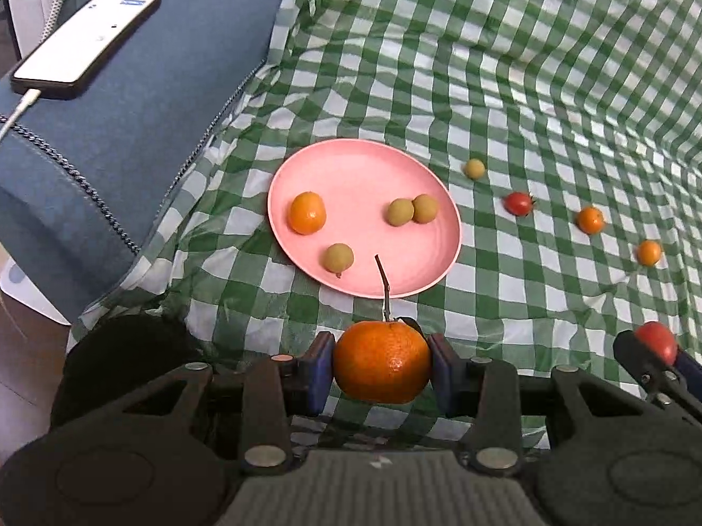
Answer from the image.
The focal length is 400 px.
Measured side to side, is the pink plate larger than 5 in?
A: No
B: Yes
B
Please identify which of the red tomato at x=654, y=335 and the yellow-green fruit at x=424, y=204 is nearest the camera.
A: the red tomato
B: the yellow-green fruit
A
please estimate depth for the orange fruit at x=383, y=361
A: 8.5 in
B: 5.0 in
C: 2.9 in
B
